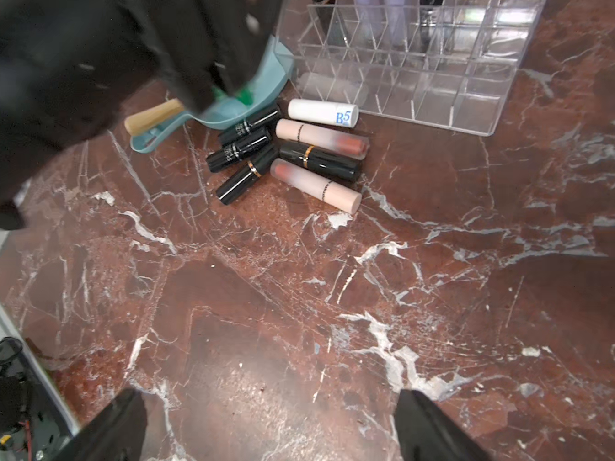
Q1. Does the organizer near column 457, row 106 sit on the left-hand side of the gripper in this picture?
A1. no

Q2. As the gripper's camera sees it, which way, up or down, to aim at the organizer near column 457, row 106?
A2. up

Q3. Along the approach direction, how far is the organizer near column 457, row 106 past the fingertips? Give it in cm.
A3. 20.7 cm

